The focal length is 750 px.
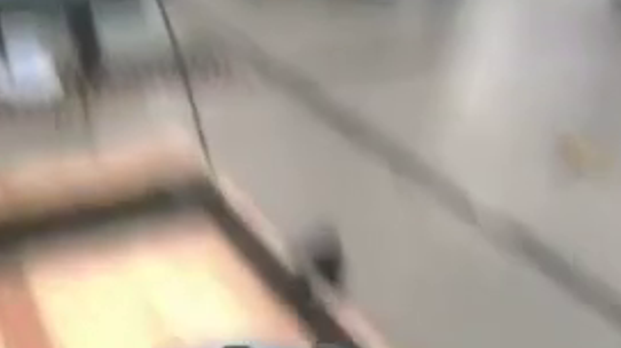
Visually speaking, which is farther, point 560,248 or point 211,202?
point 560,248

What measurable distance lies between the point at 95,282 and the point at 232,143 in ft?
7.29

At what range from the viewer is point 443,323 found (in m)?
2.00

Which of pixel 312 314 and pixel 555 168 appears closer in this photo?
pixel 312 314

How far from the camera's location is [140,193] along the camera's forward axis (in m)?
0.73

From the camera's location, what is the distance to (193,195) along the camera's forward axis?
738 millimetres

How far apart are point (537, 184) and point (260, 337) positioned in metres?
2.30

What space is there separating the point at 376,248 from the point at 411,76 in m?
1.44

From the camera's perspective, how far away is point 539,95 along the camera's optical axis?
3435mm

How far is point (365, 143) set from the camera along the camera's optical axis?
2914 mm

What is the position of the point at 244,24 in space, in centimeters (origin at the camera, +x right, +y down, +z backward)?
(-37.3, -80.1, -408.7)

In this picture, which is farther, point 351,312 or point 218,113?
point 218,113

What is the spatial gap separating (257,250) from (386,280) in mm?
1534

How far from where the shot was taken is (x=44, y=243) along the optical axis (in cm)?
66.2

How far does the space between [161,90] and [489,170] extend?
1.33m

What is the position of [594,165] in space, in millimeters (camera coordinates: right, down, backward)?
(1018, -20, -2885)

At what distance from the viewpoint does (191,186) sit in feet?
2.44

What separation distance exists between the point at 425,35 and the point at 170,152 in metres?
3.39

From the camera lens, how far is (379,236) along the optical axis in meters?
2.35

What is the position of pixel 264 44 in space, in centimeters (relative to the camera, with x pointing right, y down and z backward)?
(-24.5, -64.1, -380.6)

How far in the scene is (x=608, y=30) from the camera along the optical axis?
13.901 ft

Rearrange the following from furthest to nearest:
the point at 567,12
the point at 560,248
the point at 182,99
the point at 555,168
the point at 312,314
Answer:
the point at 567,12 > the point at 182,99 > the point at 555,168 > the point at 560,248 > the point at 312,314

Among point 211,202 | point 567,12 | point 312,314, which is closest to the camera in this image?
point 312,314
